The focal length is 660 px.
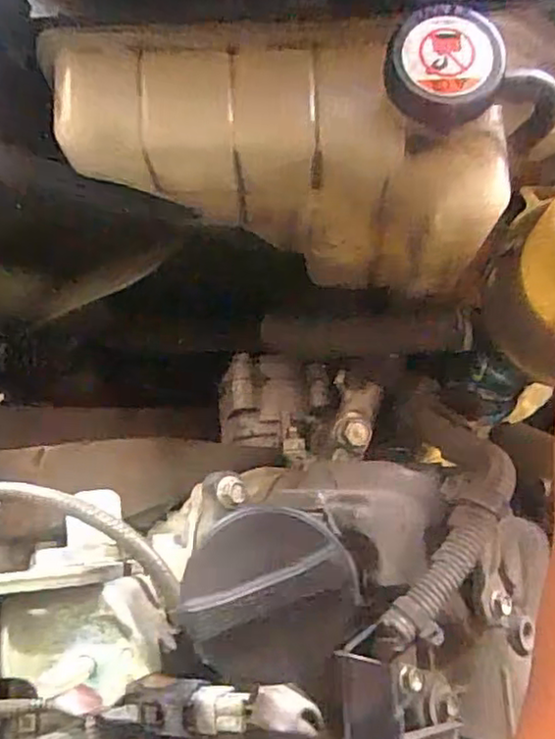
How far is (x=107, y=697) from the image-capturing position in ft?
0.720

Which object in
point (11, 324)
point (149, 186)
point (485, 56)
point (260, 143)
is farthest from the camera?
point (11, 324)

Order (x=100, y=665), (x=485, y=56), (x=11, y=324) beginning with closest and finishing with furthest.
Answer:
(x=100, y=665), (x=485, y=56), (x=11, y=324)

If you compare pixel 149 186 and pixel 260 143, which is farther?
pixel 149 186

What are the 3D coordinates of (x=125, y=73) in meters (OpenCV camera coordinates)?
(-0.068, -0.132, 0.309)

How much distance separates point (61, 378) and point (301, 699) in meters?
0.359

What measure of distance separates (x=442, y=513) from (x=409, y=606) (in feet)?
0.182

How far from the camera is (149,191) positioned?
0.348 m

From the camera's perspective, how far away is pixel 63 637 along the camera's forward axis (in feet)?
0.742

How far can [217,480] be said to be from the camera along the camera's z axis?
31.5 centimetres

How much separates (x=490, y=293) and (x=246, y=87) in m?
0.175

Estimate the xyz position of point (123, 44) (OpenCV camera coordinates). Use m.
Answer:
(-0.069, -0.145, 0.310)

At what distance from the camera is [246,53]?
12.26 inches

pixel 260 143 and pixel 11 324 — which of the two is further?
pixel 11 324

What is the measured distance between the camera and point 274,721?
0.865 feet

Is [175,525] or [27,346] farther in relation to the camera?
[27,346]

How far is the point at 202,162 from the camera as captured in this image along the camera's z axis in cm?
31.9

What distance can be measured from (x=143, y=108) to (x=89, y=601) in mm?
212

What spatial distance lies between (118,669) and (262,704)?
7.5 centimetres

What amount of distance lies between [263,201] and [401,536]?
7.30 inches

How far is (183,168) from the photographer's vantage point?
12.78 inches

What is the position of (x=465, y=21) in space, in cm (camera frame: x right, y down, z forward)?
(7.7, -14.3, 27.8)

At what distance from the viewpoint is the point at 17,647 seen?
22.6cm
